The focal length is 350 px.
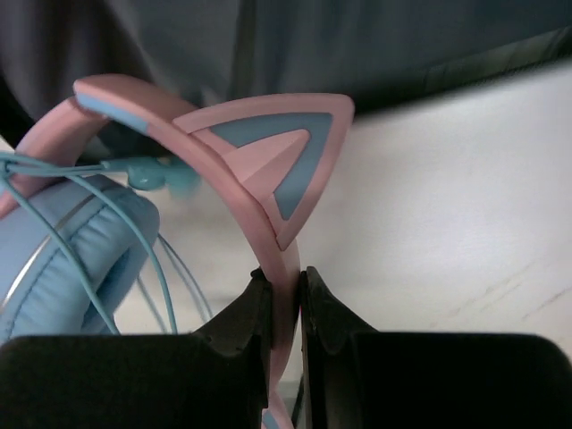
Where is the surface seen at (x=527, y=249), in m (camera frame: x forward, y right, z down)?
(0.243, 0.166, 0.023)

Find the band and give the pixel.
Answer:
[269,179]

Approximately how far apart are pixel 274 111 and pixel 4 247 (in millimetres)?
111

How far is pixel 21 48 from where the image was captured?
0.195m

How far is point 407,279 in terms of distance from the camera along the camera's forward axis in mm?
272

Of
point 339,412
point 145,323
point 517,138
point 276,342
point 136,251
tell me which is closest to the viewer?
point 339,412

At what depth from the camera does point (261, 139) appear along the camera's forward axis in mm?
102

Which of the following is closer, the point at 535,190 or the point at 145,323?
the point at 535,190

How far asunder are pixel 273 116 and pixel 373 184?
168 mm

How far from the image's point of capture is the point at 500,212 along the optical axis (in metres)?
0.240

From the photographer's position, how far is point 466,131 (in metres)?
0.229

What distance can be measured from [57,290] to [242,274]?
0.186m

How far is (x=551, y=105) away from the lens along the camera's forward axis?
0.700 feet

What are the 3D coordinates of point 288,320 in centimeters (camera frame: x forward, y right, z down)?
(12.1, -0.1, 3.6)

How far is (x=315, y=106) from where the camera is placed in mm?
101

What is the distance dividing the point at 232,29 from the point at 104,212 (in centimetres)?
15.0

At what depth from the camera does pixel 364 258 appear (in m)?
0.275

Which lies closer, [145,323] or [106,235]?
[106,235]
